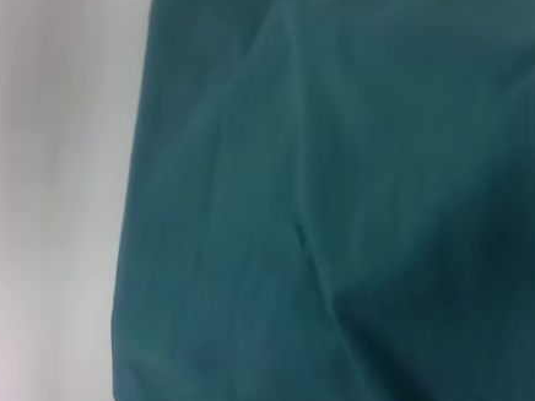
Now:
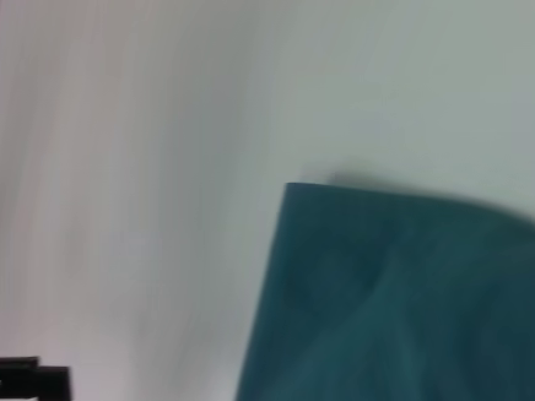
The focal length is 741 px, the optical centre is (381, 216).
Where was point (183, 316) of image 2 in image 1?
[79, 109]
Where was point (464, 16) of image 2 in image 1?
out of view
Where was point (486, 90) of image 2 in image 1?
out of view
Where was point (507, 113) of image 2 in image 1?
out of view
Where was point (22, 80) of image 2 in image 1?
out of view
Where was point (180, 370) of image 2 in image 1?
[80, 165]
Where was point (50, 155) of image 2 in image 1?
out of view
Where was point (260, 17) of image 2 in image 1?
out of view
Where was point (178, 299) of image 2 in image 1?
[73, 91]
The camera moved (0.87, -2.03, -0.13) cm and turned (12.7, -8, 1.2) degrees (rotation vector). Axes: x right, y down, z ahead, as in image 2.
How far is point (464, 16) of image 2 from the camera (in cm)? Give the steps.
In image 1: out of view, so can't triangulate
Estimated depth ~ 33.1 cm
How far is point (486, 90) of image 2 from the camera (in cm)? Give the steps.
In image 1: out of view, so can't triangulate
Estimated depth ~ 31.5 cm
